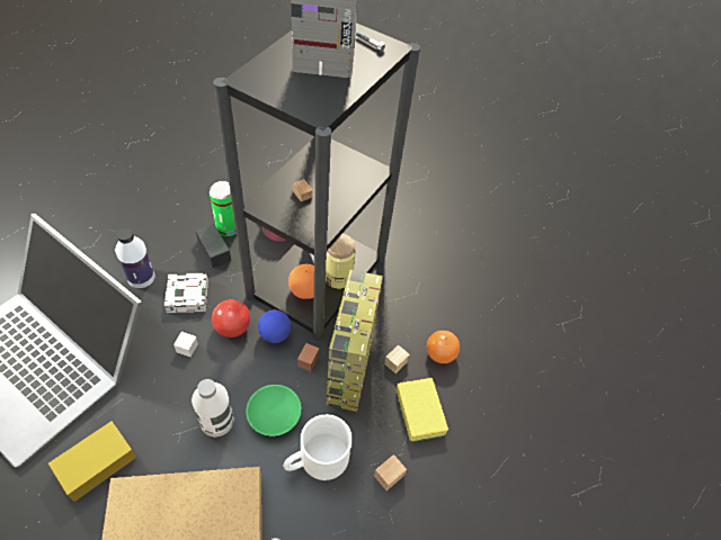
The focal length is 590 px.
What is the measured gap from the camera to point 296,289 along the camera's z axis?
1.229 meters

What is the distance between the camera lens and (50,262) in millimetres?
1156

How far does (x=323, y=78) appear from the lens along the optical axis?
873 millimetres

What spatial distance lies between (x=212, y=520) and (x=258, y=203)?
21.36 inches

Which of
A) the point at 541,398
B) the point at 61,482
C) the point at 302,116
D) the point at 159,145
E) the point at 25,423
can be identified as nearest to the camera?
the point at 302,116

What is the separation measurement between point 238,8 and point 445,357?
1432mm

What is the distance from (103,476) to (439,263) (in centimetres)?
81.2

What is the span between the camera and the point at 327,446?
1096 millimetres

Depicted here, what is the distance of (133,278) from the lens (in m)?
1.251

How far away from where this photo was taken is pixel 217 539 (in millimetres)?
945

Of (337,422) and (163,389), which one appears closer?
(337,422)

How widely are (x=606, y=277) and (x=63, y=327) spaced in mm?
1190

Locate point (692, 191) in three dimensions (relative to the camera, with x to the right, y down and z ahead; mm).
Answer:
(888, -210, 1586)

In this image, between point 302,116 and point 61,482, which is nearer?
point 302,116

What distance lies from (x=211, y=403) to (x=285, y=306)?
0.305 meters

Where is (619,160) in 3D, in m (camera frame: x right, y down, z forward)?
(0.717, -0.304, 1.643)

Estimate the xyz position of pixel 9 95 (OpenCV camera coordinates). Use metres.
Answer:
(-0.965, -0.482, 1.629)

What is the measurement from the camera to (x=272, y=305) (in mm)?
1259

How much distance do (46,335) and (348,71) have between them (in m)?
0.804

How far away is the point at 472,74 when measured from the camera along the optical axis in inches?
72.34

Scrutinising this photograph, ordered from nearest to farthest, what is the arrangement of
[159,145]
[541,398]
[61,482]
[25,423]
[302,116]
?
1. [302,116]
2. [61,482]
3. [25,423]
4. [541,398]
5. [159,145]

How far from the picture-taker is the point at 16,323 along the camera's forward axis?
1.193 metres

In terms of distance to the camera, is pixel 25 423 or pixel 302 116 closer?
pixel 302 116
